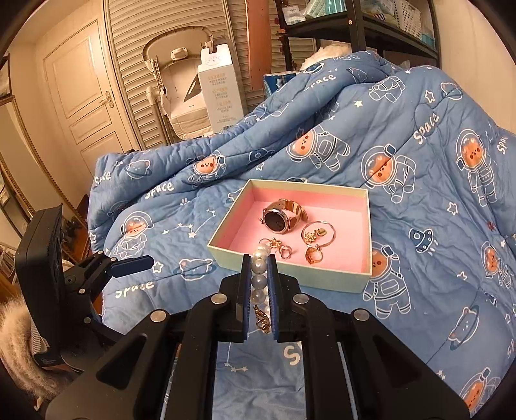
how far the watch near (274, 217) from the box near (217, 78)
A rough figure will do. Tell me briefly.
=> About 0.49 m, straight-line.
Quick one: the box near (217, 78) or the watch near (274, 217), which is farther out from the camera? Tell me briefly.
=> The box.
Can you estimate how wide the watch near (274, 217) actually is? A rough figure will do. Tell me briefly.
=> Somewhere near 0.06 m.
